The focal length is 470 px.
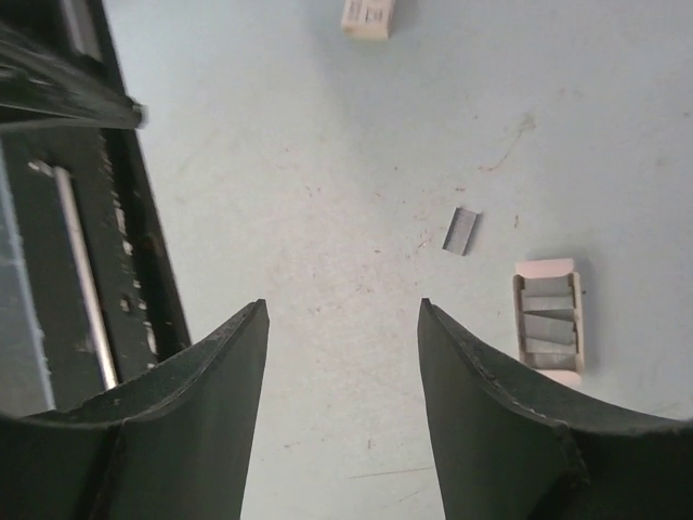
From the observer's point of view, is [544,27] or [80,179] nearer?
[544,27]

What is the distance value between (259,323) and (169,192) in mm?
263

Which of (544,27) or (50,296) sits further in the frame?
(50,296)

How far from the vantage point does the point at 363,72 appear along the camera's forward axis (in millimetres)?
301

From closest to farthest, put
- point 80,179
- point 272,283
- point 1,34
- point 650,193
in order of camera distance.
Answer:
point 1,34 < point 650,193 < point 272,283 < point 80,179

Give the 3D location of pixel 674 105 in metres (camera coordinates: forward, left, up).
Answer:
(0.238, -0.169, 0.080)

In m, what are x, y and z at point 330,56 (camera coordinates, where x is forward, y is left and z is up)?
(0.310, 0.011, 0.135)

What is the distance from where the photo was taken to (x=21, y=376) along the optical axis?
0.411 m

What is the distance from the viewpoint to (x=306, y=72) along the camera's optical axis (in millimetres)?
316

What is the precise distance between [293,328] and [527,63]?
218 millimetres

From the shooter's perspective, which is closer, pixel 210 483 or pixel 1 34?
pixel 210 483

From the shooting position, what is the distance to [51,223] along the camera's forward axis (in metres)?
0.401

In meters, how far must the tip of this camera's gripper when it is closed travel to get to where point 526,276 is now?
0.137

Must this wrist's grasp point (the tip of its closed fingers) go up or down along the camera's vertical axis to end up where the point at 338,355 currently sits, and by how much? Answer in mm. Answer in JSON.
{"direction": "down", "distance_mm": 46}

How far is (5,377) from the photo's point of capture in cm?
41.9

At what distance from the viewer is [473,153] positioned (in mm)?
275

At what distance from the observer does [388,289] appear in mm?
293

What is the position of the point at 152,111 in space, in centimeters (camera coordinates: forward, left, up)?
(36.7, 15.3, 11.7)

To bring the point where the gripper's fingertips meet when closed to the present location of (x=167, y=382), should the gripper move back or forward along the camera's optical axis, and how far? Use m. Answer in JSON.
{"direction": "back", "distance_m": 0.066}

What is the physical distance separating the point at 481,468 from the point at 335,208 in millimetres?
239

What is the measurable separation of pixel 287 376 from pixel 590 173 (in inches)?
8.83

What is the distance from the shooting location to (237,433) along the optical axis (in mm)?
106

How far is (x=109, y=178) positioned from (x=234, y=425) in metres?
0.341

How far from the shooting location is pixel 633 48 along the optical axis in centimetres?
24.5

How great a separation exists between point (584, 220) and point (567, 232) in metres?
0.010

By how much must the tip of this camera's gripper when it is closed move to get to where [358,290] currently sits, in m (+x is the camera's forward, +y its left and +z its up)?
(0.151, -0.010, -0.003)

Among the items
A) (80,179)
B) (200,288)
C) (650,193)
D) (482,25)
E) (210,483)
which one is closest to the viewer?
(210,483)
